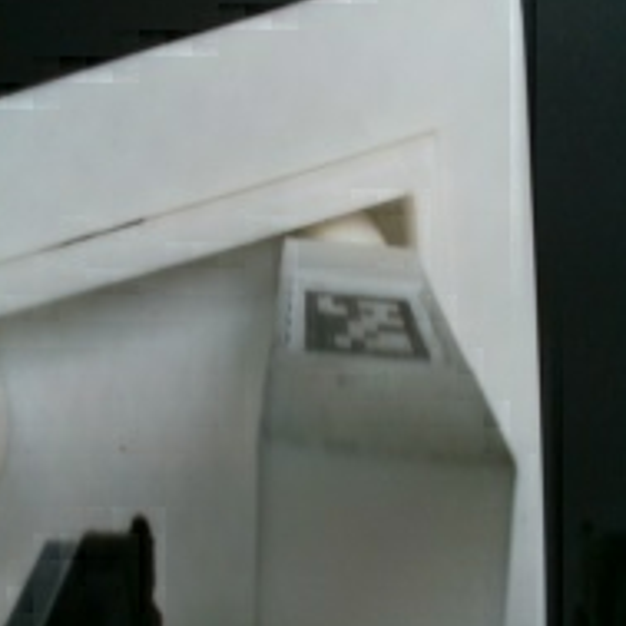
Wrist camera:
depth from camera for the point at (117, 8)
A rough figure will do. 14 cm
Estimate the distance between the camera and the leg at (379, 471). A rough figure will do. 6 cm
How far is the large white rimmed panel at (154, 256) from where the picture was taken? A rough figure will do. 12 cm
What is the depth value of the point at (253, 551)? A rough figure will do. 16 cm
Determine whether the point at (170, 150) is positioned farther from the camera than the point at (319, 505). Yes
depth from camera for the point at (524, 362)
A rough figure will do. 12 cm
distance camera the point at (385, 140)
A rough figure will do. 11 cm
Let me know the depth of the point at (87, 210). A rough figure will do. 12 cm
